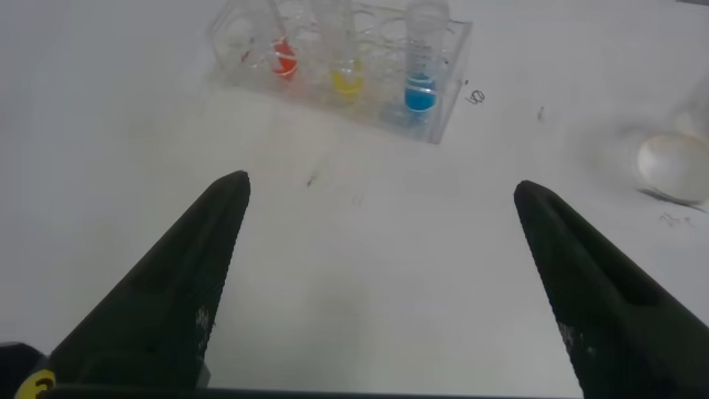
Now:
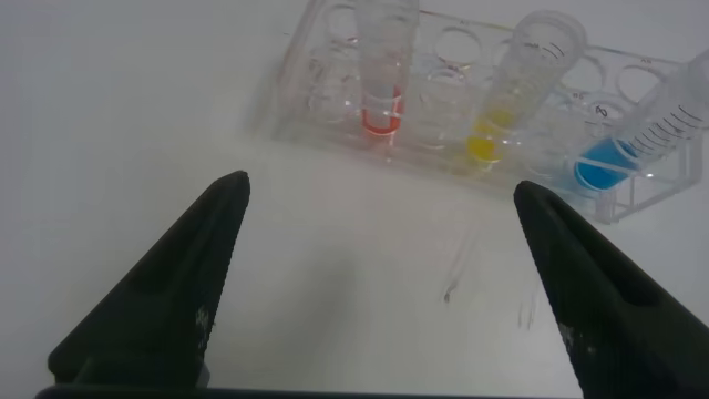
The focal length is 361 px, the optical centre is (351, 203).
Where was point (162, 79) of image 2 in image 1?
[154, 46]
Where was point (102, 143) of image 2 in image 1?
[110, 86]
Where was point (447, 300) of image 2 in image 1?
[308, 185]
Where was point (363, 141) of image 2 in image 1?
[275, 84]
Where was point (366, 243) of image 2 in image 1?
[261, 147]
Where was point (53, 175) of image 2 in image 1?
[77, 104]
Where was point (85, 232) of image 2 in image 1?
[90, 137]
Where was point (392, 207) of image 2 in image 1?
[284, 125]
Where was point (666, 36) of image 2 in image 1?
[521, 10]
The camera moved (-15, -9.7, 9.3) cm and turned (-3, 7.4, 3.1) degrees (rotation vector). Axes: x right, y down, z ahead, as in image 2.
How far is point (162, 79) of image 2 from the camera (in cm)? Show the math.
Match in image 1: (154, 46)
Lens distortion: small
Corrected for the turn = (154, 46) rotated by (3, -7.4, -3.1) degrees = (72, 21)
Shift in x = 72 − 162 = -90 px
Pixels from centre = 72 − 351 = -279 px
Depth = (focal length × move right − pixels from centre × move ahead) ÷ shift = (361 × (-15) − (-279) × 9.3) ÷ (-90) = (-5415 − (-2594.7)) ÷ (-90) = -2820.3 ÷ (-90) = 31.3 cm
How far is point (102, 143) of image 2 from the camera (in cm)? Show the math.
Match in image 1: (110, 86)
Lens distortion: small
Corrected for the turn = (110, 86) rotated by (3, -7.4, -3.1) degrees = (22, 67)
Shift in x = 22 − 102 = -80 px
Pixels from centre = 22 − 351 = -329 px
Depth = (focal length × move right − pixels from centre × move ahead) ÷ shift = (361 × (-15) − (-329) × 9.3) ÷ (-80) = (-5415 − (-3059.7)) ÷ (-80) = -2355.3 ÷ (-80) = 29.4 cm
